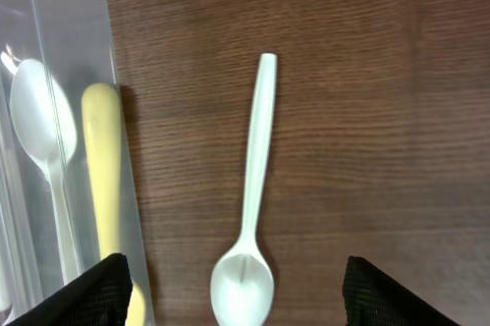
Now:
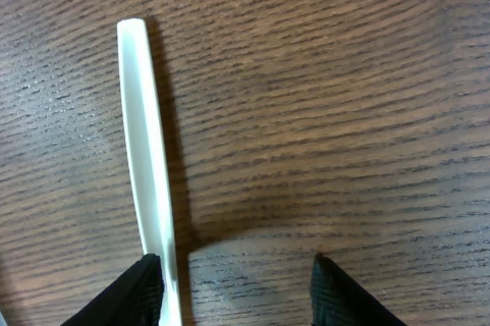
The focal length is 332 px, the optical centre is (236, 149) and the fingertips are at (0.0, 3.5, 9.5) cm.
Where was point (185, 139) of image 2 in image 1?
[281, 117]
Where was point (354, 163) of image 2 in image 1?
[365, 143]
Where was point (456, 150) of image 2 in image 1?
[415, 143]
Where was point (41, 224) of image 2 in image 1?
[179, 155]
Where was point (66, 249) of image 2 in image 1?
[191, 172]
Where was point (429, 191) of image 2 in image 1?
[400, 162]
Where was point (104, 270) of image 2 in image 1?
[212, 188]
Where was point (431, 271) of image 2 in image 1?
[396, 207]
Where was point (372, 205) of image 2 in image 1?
[371, 166]
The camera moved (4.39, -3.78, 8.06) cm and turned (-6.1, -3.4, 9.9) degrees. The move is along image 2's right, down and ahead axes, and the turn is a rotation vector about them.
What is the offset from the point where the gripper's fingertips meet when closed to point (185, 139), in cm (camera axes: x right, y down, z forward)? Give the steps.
In image 1: (281, 117)
Lens distortion: small
Without the rotation = (281, 117) rotated by (6.1, 3.4, -9.9) degrees = (293, 71)
Disparity in x = 293 - 185 = 108 px
Pixels from centre = 293 - 236 = 57 px
Depth = (focal length * move right - pixels from centre * move ahead) / disparity = (332 * 4.39 - 57 * 8.06) / 108 = (1457.48 - 459.42) / 108 = 998.06 / 108 = 9.2 cm
Right of the camera = (x - centre x) * depth / focal length = (185 - 236) * 9.2 / 332 = -1.4 cm
Down from the camera = (y - centre y) * depth / focal length = (139 - 149) * 9.2 / 332 = -0.3 cm
From the fingertips = (right, down, depth) - fingertips = (-1.4, -0.3, 9.2) - (0.0, 3.5, 9.5) = (-1.4, -3.8, -0.3) cm
Would closing now pinch that exact spot? no
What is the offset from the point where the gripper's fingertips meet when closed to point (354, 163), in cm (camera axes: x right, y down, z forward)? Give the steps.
In image 1: (365, 143)
Lens distortion: small
Without the rotation = (365, 143) rotated by (6.1, 3.4, -9.9) degrees = (384, 82)
Disparity in y = 82 - 163 = -81 px
Pixels from centre = 82 - 149 = -67 px
Depth = (focal length * move down - pixels from centre * move ahead) / disparity = (332 * (-3.78) - (-67) * 8.06) / (-81) = (-1254.96 - (-540.02)) / (-81) = -714.94 / (-81) = 8.8 cm
Right of the camera = (x - centre x) * depth / focal length = (354 - 236) * 8.8 / 332 = 3.1 cm
Down from the camera = (y - centre y) * depth / focal length = (163 - 149) * 8.8 / 332 = 0.4 cm
From the fingertips = (right, down, depth) - fingertips = (3.1, 0.4, 8.8) - (0.0, 3.5, 9.5) = (3.1, -3.1, -0.7) cm
Would closing now pinch that exact spot? no
